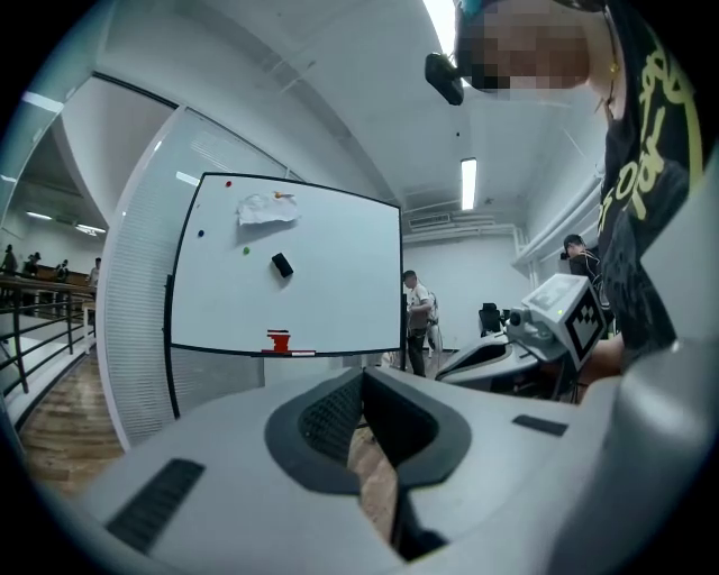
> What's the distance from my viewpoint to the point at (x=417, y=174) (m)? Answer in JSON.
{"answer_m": 2.75}
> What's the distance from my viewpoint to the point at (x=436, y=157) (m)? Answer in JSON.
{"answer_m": 2.30}
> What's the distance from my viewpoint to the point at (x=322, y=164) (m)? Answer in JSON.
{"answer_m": 2.05}
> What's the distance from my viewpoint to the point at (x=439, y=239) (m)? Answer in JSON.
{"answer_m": 3.70}
